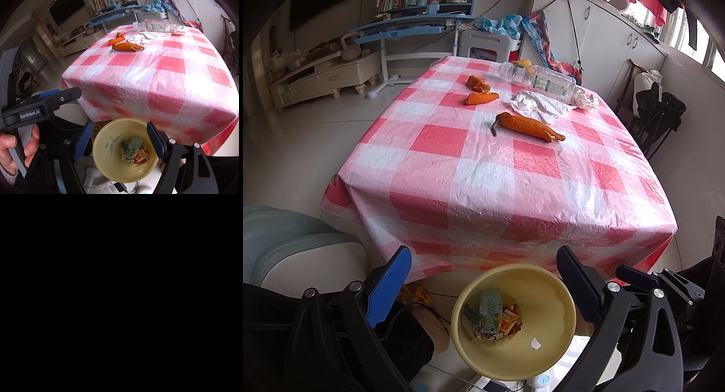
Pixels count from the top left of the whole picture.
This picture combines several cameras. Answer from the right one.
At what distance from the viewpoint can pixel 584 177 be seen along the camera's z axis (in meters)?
0.201

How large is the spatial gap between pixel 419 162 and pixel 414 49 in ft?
5.072

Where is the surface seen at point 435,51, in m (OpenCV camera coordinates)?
(-0.374, -1.139, 1.097)

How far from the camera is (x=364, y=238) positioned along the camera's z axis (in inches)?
20.42

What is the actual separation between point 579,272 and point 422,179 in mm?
142

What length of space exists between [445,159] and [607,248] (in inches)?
9.60

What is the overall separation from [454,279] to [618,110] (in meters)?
1.647

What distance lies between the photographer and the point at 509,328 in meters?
0.409

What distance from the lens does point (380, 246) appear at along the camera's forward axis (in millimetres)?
224

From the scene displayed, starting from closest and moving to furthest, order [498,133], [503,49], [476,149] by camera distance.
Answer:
[476,149], [498,133], [503,49]

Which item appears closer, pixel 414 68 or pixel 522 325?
pixel 522 325

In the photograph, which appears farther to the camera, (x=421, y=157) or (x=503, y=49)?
(x=503, y=49)

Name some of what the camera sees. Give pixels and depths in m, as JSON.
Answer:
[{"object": "yellow bin", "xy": [559, 304], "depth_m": 0.290}, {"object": "plastic bottle", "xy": [541, 80], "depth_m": 0.300}]

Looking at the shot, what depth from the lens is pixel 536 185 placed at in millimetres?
179

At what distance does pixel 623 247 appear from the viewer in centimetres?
21.0

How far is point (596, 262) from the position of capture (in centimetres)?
27.3

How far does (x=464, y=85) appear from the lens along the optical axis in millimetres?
305

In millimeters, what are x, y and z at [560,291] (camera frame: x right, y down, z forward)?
(141, 171, 282)
